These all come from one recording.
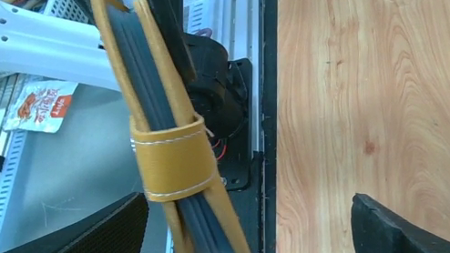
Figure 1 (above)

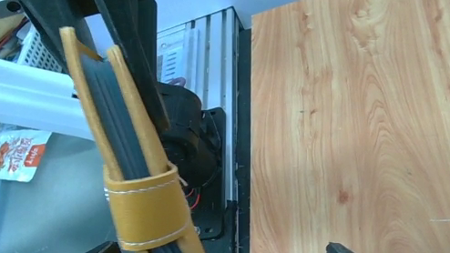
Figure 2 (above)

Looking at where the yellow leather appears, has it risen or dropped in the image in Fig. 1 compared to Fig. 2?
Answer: risen
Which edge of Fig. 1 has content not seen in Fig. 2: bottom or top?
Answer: bottom
